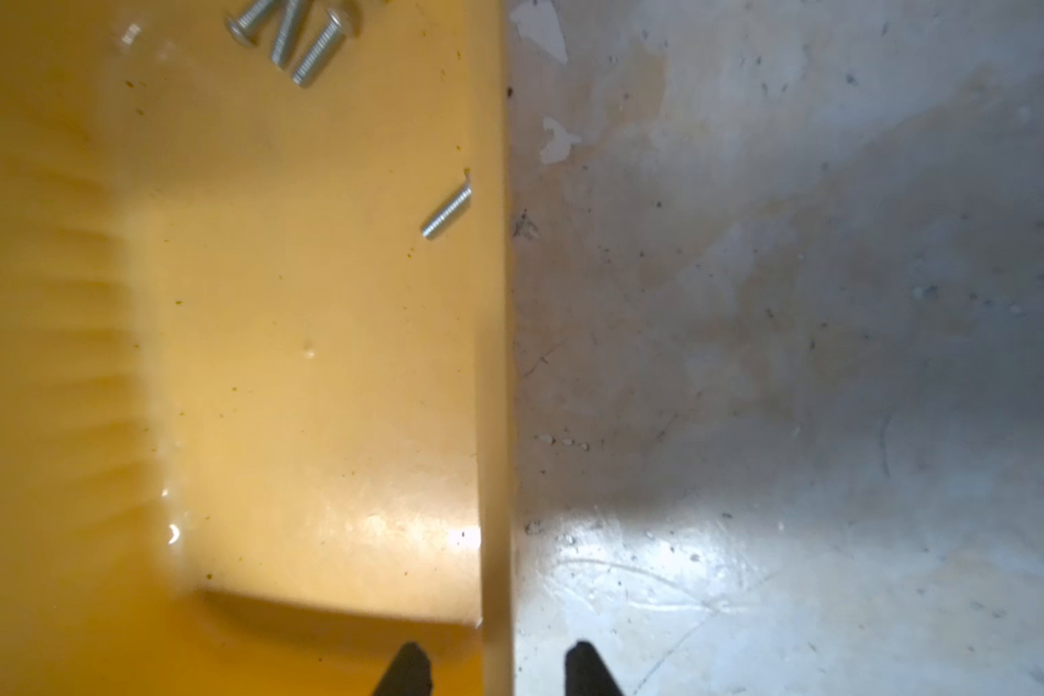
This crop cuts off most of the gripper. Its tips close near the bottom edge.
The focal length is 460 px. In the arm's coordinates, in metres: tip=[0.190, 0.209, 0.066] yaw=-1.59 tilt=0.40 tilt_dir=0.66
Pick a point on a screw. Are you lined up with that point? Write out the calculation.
Screw: at (340, 30)
Where the gripper would land: (518, 546)
Error right in the picture: about -0.055 m
Error up in the picture: about 0.145 m
Picture right, in the arm's axes = (cos(yaw), sin(yaw)) = (cos(-1.59), sin(-1.59)) = (-0.019, -1.000)
Picture up, in the arm's axes = (-sin(yaw), cos(yaw)) = (1.000, -0.019)
Move = error right * picture right + error up * picture up = -0.055 * (-0.019, -1.000) + 0.145 * (1.000, -0.019) = (0.146, 0.052) m
Goal = tip + move = (0.190, 0.209) + (0.146, 0.052) = (0.336, 0.261) m
Length of the move = sqrt(0.146^2 + 0.052^2) = 0.155 m
Lined up (within 0.02 m)? 0.155 >= 0.02, so no
